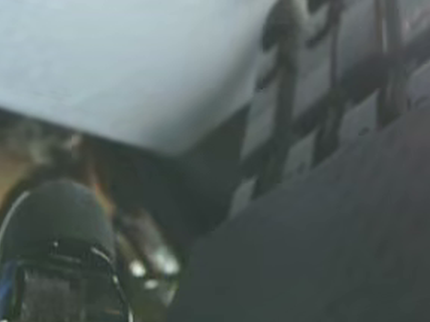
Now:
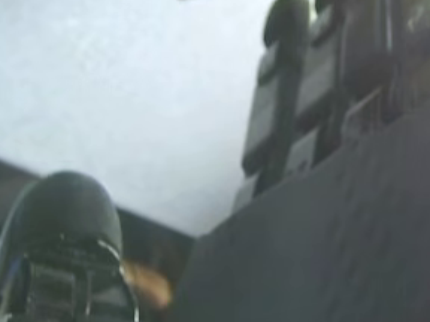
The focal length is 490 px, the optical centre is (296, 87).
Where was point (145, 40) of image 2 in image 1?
out of view
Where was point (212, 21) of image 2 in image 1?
out of view
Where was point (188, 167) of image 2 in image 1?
[91, 65]
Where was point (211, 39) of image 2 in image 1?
out of view
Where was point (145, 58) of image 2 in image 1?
out of view
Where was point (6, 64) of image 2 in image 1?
out of view
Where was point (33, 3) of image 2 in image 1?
out of view
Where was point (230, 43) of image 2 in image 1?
out of view
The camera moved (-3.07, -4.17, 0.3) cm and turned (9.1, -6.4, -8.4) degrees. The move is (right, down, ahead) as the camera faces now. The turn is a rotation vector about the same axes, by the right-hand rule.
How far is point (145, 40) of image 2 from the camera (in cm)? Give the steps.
In image 1: out of view, so can't triangulate
Estimated depth ≈ 27.8 cm
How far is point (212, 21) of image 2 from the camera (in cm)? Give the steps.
In image 1: out of view, so can't triangulate
Estimated depth ≈ 29.1 cm
